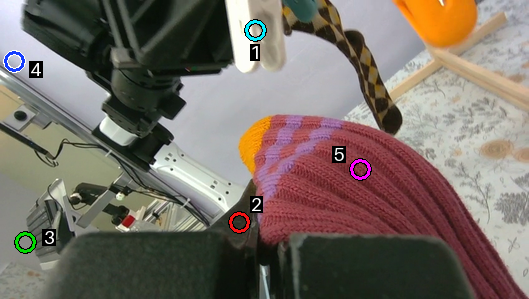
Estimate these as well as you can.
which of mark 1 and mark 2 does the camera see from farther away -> It's mark 1.
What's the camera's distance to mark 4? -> The camera is 627 millimeters from mark 4.
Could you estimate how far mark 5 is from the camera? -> Maybe 92 millimeters.
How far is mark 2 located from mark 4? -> Just about 831 millimeters.
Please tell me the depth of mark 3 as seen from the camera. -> Its depth is about 1840 millimeters.
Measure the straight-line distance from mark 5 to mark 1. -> Around 68 millimeters, point to point.
